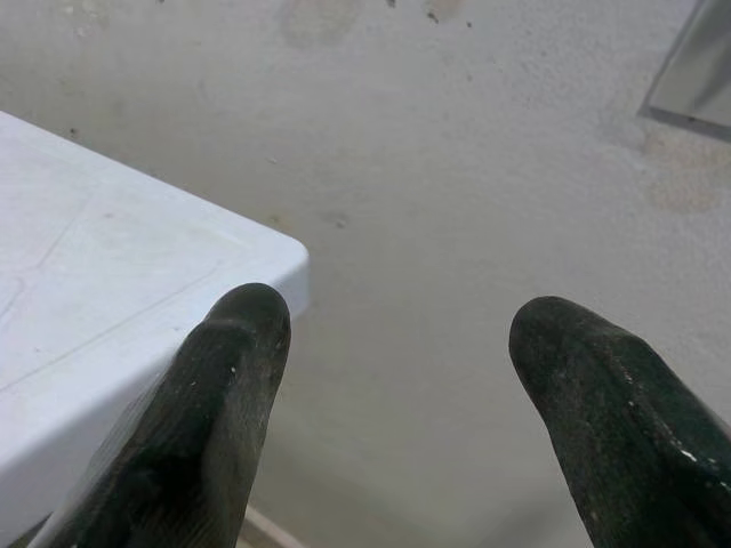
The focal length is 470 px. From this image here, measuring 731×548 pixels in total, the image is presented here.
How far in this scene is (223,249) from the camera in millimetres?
325

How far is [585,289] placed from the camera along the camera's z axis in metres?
0.363

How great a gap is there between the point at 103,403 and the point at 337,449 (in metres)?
0.430

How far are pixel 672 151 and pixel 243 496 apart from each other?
1.087 ft

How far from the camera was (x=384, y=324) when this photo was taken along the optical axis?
47.8 cm

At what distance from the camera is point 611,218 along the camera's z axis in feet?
1.091

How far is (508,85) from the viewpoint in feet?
1.082

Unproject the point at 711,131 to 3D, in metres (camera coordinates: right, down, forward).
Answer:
(0.209, -0.088, 0.284)

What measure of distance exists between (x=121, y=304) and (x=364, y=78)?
0.254m

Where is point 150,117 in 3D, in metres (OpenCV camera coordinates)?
(-0.248, -0.179, 0.522)

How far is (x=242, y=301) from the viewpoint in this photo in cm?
9.0

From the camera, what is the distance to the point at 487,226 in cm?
38.1

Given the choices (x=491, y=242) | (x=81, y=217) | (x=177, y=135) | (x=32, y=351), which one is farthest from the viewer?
(x=177, y=135)

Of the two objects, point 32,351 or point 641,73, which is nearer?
point 32,351

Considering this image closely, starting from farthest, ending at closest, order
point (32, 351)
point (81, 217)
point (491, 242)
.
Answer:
point (491, 242), point (81, 217), point (32, 351)

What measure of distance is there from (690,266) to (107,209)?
0.419 metres

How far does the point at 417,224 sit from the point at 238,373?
0.355 metres

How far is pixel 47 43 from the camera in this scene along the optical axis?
21.29 inches

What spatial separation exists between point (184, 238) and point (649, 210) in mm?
324

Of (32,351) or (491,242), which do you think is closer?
(32,351)

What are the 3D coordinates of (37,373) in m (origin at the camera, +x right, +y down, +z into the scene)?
(-0.158, 0.047, 0.219)

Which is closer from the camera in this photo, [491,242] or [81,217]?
[81,217]

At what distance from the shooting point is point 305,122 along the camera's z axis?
0.425 m
